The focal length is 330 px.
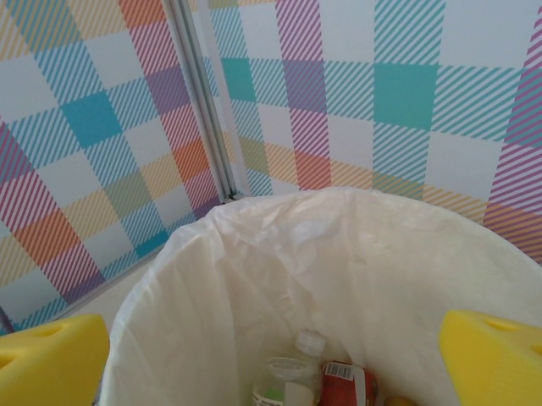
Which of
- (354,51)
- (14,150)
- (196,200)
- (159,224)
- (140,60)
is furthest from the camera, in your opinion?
(196,200)

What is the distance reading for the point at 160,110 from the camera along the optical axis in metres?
0.729

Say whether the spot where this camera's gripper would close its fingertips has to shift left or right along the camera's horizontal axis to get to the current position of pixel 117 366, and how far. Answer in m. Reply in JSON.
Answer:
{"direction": "left", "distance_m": 0.088}

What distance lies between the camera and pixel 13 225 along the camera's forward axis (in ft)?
1.948

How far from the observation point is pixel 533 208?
41.4 centimetres

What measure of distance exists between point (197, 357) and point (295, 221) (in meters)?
0.145

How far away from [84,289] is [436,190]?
73.0 centimetres

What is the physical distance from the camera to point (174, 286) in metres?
0.254

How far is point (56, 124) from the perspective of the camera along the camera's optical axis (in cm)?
59.4

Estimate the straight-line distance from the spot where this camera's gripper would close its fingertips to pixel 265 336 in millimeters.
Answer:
293

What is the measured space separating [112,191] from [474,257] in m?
0.675

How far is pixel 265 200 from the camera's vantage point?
0.978 ft

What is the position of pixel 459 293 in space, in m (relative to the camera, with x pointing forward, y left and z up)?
(0.264, -0.154, -0.072)

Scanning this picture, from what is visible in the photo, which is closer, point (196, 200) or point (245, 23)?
point (245, 23)

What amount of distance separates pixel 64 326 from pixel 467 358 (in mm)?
99

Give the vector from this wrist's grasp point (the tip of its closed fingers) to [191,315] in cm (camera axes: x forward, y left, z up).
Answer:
(18.0, 6.3, -5.6)

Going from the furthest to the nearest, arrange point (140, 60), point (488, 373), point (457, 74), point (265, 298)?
point (140, 60) > point (457, 74) > point (265, 298) > point (488, 373)

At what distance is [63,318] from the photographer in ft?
2.125

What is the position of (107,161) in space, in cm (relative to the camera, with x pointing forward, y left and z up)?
(68.1, 32.7, 8.7)

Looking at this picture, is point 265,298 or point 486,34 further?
point 486,34

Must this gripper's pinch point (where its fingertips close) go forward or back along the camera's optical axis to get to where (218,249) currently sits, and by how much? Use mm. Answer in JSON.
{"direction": "forward", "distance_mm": 184}

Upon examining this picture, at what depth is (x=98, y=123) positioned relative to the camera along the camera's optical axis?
0.644 m

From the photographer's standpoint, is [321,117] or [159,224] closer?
[321,117]

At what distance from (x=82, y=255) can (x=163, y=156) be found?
10.94 inches

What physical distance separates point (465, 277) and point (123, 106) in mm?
659

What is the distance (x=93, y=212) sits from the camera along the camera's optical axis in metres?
0.691

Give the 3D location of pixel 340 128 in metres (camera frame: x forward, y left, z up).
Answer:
(0.564, -0.125, 0.128)
